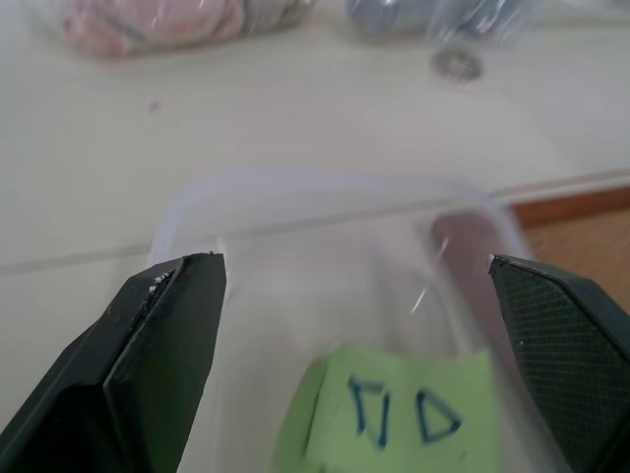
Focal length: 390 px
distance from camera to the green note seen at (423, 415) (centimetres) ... 14.2
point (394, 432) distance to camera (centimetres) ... 13.9
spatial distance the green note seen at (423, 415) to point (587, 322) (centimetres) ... 9.3
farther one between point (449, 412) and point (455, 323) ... point (455, 323)
